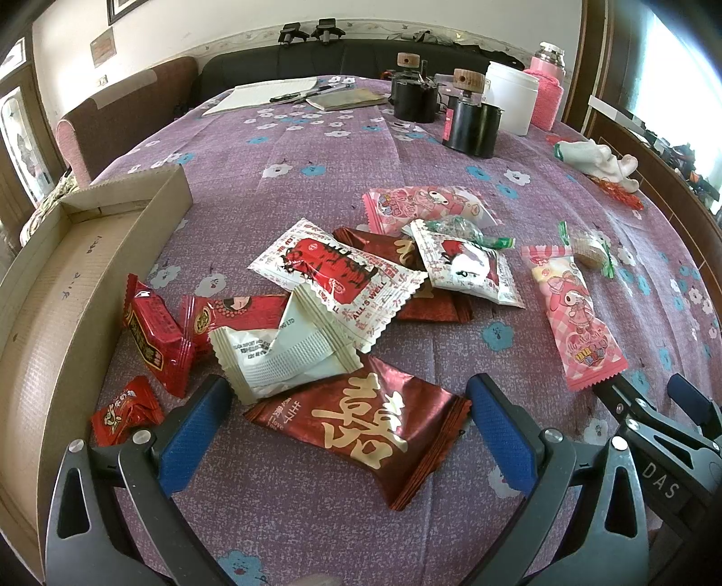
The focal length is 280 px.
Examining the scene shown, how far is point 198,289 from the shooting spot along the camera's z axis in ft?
0.463

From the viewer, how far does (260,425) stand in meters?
0.090

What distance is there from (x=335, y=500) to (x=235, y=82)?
5.400 feet

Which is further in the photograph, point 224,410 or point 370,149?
point 370,149

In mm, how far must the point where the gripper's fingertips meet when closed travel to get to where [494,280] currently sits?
88

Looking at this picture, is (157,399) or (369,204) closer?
(157,399)

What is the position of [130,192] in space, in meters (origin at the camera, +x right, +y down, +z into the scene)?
(-0.190, -0.091, 0.176)

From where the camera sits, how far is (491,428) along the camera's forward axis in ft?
0.271

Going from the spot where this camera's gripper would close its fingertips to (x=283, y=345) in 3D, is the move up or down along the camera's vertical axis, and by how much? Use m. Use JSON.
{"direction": "up", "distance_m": 0.019}

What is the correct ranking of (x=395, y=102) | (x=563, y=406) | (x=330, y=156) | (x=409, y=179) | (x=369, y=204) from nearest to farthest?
(x=563, y=406), (x=369, y=204), (x=409, y=179), (x=330, y=156), (x=395, y=102)

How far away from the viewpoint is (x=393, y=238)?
0.132 m

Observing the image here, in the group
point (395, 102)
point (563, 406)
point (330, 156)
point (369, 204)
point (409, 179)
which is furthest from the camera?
point (395, 102)

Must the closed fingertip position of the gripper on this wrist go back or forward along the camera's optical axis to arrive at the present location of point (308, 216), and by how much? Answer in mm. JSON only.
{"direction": "forward", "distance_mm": 46}

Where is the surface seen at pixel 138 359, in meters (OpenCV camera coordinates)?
(-0.111, 0.033, 0.114)

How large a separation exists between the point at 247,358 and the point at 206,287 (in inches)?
2.81

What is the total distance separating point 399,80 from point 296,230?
1.023 feet

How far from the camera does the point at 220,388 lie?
3.83 inches

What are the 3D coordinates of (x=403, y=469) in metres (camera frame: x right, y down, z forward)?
(0.018, 0.058, 0.078)

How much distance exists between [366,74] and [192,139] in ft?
3.782

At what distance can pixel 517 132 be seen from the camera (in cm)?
30.4

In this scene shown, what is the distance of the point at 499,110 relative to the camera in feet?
0.660

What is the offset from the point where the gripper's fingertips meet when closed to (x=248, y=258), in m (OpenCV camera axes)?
(-0.058, -0.057, 0.024)

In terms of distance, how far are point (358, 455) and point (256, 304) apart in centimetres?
7.4

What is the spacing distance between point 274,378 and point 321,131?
0.277m

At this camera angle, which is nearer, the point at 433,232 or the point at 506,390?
the point at 506,390

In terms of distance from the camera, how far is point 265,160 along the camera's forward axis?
228mm

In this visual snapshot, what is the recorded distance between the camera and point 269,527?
75 millimetres
